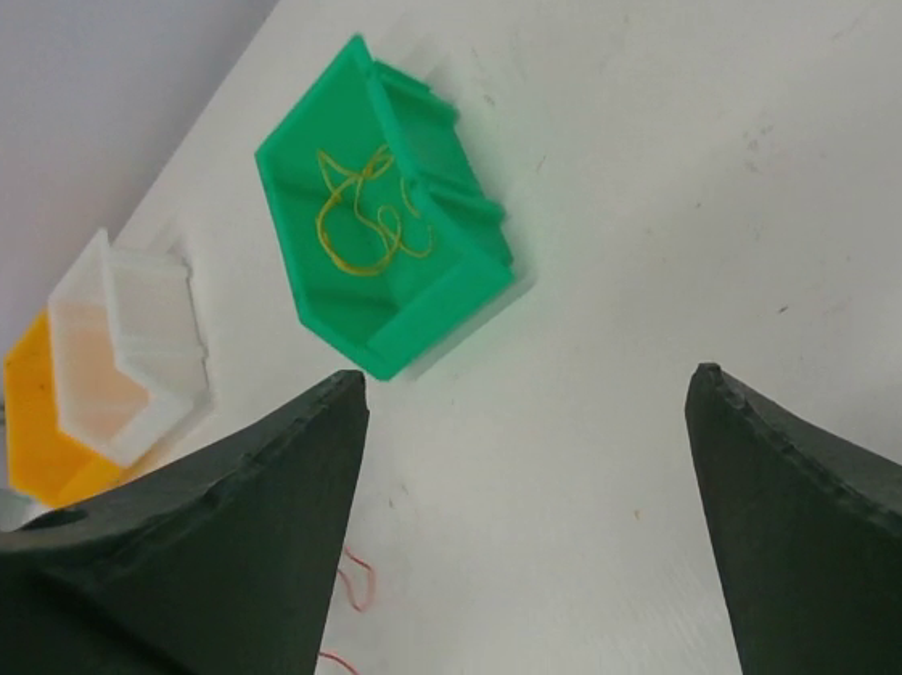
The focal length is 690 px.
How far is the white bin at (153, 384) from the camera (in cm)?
63.1
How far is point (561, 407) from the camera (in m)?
0.396
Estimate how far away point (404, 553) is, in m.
0.451
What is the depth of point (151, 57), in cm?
66.1
